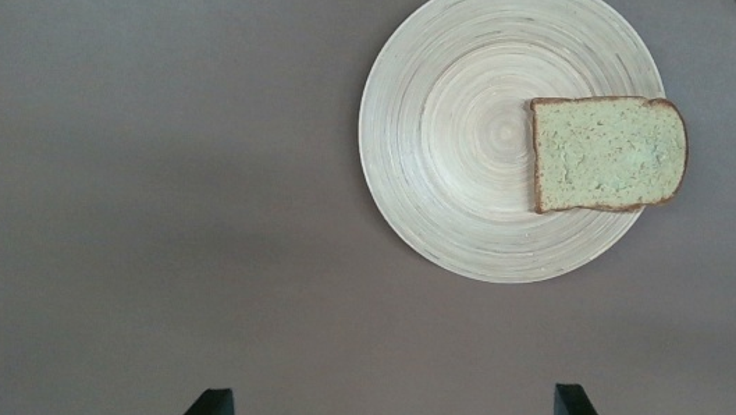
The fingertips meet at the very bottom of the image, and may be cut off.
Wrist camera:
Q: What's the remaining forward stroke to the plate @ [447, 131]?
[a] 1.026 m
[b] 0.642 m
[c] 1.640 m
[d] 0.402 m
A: d
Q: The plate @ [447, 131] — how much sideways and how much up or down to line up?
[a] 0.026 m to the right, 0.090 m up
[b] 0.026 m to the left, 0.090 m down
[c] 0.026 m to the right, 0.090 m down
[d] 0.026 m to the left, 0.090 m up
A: a
